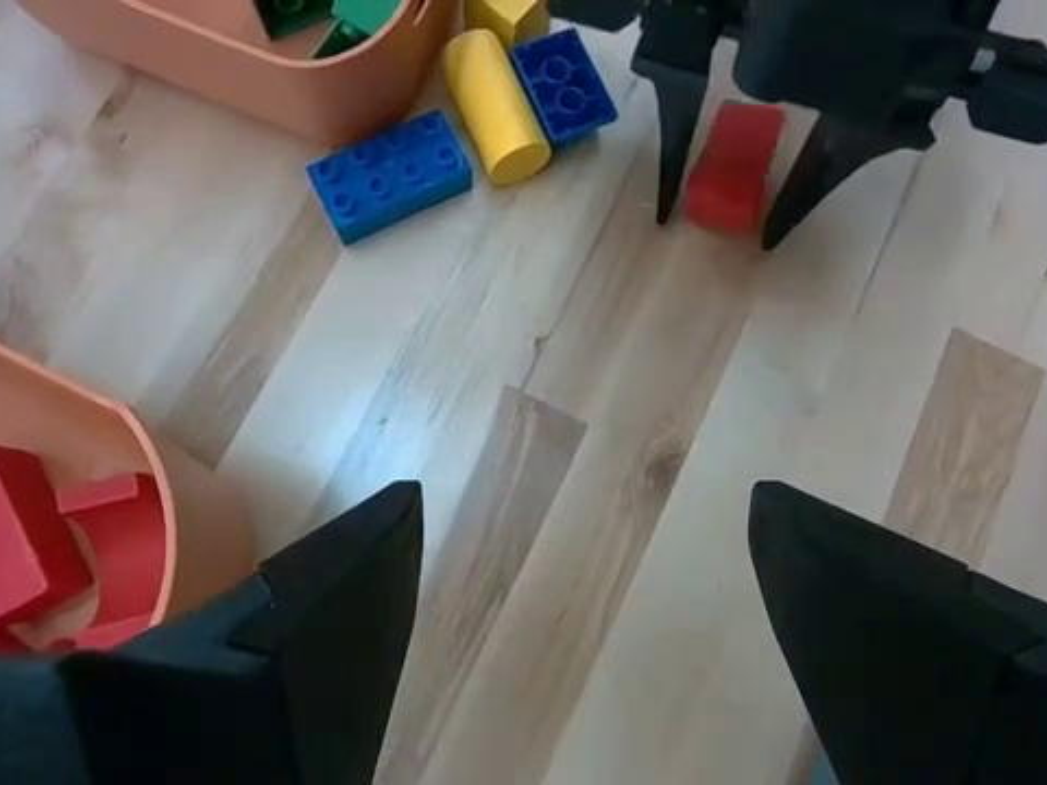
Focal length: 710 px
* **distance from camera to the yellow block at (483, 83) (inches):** 12
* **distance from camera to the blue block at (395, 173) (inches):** 12
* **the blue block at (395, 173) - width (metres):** 0.04
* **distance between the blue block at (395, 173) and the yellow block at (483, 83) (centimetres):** 5
